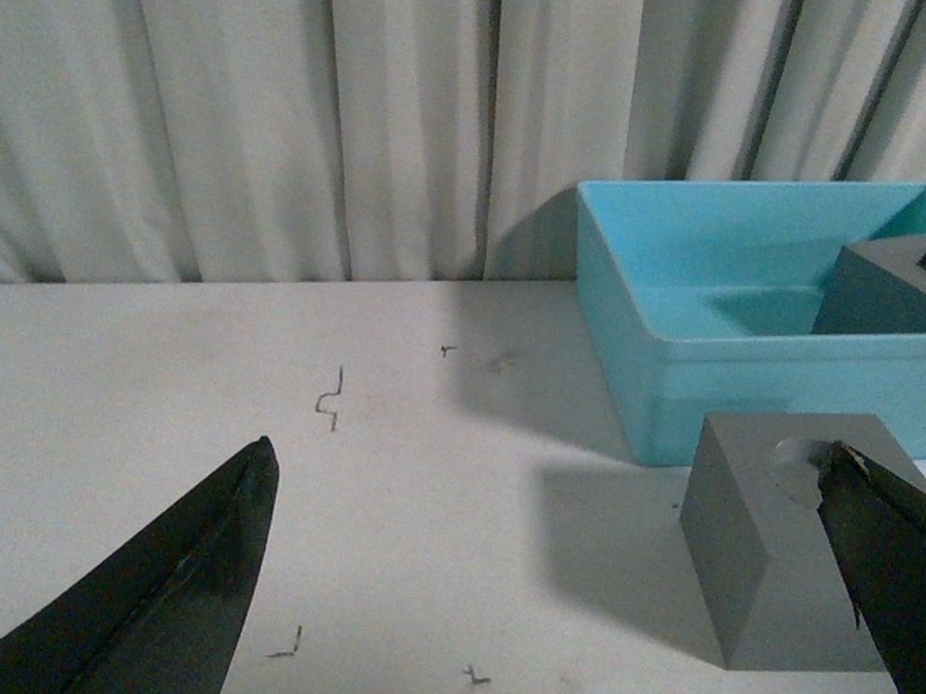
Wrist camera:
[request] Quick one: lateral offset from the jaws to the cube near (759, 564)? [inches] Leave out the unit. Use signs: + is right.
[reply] 4.3
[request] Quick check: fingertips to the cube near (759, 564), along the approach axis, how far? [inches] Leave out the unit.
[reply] 4.2
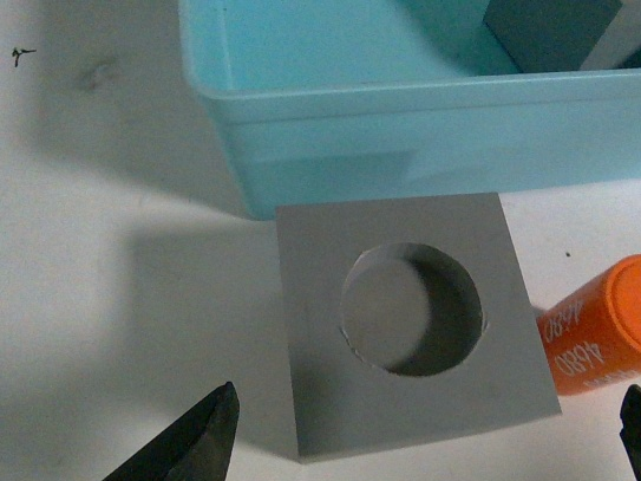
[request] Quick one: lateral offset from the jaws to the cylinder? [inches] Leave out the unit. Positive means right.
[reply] 3.6
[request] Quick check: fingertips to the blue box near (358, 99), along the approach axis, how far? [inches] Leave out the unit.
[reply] 4.4
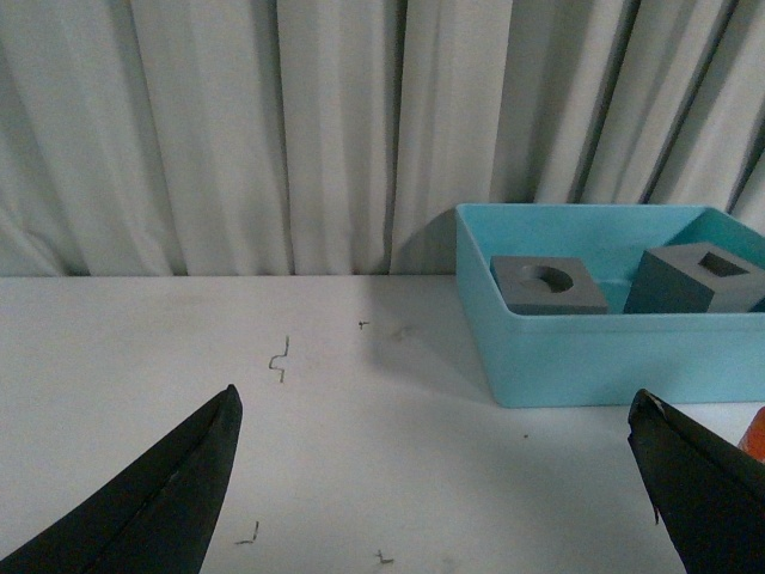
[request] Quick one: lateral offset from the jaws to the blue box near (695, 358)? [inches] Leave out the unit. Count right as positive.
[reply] 9.9
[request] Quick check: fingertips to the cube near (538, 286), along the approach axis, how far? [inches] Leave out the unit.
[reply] 12.8
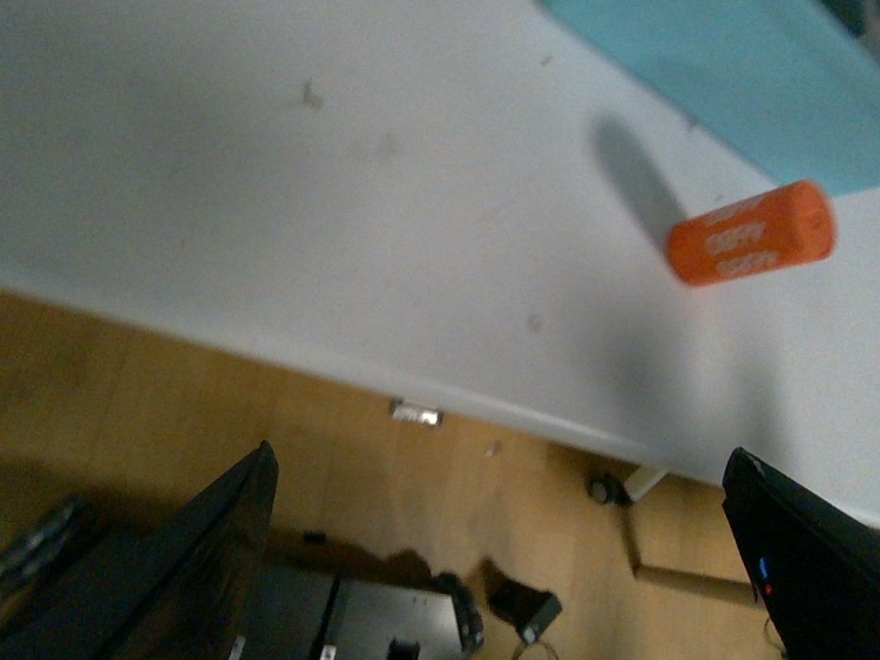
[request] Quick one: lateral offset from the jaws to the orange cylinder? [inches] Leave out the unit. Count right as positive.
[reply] 6.9
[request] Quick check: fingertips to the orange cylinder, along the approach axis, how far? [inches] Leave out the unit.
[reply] 8.1
